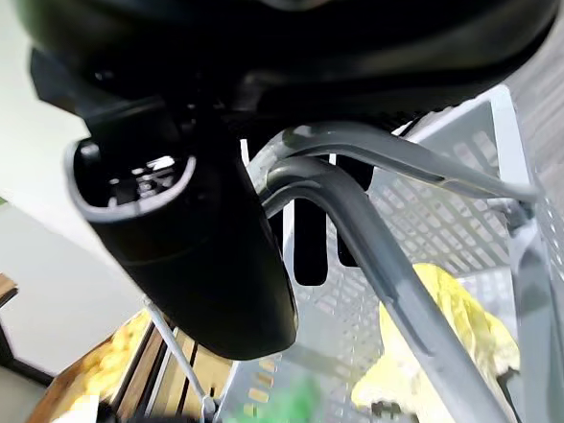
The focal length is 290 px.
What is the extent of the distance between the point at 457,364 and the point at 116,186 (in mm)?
94

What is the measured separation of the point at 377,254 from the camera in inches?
3.03

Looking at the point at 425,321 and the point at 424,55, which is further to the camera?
the point at 425,321

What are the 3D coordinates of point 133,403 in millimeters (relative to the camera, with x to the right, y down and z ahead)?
(-388, 502, 737)

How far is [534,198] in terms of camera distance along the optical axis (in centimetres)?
15.3

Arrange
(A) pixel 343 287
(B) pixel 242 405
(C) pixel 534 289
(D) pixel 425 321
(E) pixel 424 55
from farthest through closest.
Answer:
(A) pixel 343 287
(B) pixel 242 405
(C) pixel 534 289
(D) pixel 425 321
(E) pixel 424 55

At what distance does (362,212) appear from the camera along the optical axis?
0.254ft

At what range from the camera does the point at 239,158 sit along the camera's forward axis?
66 millimetres

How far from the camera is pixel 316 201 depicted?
0.078 meters

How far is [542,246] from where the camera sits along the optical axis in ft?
0.463

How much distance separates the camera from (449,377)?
0.074 m

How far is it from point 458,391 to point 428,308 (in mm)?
24

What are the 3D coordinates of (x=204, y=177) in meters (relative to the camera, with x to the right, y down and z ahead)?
(-0.015, -0.007, 0.057)

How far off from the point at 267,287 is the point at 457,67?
0.063m

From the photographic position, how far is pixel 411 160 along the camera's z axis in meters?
0.087

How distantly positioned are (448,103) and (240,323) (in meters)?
0.073

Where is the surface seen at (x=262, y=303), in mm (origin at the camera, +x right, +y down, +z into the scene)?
(-5, 25, 76)

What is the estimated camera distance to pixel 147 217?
0.055m

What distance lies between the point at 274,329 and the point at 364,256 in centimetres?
3.4

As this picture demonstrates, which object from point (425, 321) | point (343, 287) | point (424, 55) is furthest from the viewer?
point (343, 287)

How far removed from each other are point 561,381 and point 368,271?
0.367 ft

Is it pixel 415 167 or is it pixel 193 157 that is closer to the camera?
pixel 193 157

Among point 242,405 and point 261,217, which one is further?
point 242,405
